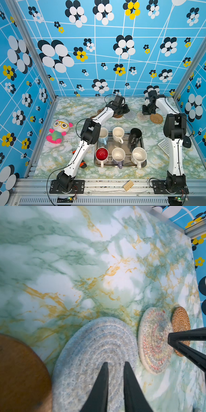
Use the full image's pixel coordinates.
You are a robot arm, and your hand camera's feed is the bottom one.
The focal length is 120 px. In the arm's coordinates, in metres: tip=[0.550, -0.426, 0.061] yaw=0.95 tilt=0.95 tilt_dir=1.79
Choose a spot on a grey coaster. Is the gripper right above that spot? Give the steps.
Grey coaster: at (94, 348)
Going straight down, the gripper lands at: (94, 360)
Error right in the image: about 0.000 m
Error up in the image: about 0.011 m
Image right, in the arm's axes = (cos(yaw), sin(yaw)) = (cos(0.95), sin(0.95)) = (0.582, 0.813)
Image up, in the arm's axes = (-sin(yaw), cos(yaw)) = (-0.813, 0.582)
Move = error right * image right + error up * image up = 0.000 * (0.582, 0.813) + 0.011 * (-0.813, 0.582) = (-0.009, 0.006) m
New position = tip + move = (0.550, -0.426) + (-0.009, 0.006) = (0.541, -0.420) m
Distance to move = sqrt((-0.009)^2 + 0.006^2) = 0.011 m
Lined up (within 0.02 m)? 0.011 < 0.02, so yes
